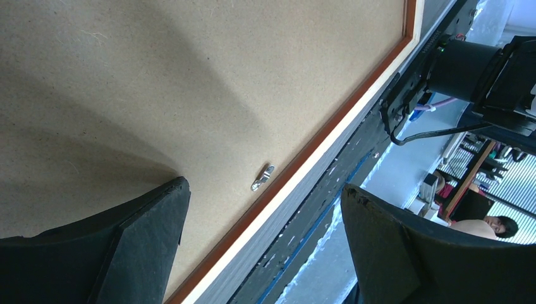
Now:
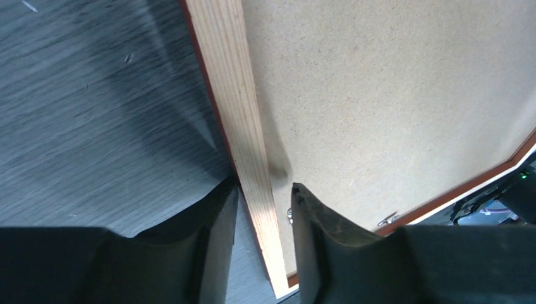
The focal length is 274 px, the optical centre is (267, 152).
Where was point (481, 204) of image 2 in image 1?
[409, 102]
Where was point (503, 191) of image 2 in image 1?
[428, 77]
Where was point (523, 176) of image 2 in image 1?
[442, 49]
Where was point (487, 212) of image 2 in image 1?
[432, 108]
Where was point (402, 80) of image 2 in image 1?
out of view
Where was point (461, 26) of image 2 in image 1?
out of view
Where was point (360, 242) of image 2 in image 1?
on the gripper
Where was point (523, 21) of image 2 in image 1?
out of view
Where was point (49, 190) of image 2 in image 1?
out of view
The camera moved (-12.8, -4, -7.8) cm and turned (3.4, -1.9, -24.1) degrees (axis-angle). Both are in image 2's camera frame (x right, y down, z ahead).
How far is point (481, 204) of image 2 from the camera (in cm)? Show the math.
Match in image 1: (409, 102)
Lens distortion: small
Corrected for the turn = (409, 102) rotated by (-3.4, 1.9, 24.1) degrees = (425, 182)
Parallax in x = 425 − 481 = -56 px
Pixels from centre = 425 − 267 = 158 px
Depth = (focal length × move right − pixels from centre × move ahead) ÷ parallax = (274 × (-12.8) − 158 × (-7.8)) ÷ (-56) = (-3507.2 − (-1232.4)) ÷ (-56) = -2274.8 ÷ (-56) = 40.6 cm
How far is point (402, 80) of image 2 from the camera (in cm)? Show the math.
Match in image 1: out of view, so can't triangulate
Estimated depth ≈ 14.1 cm
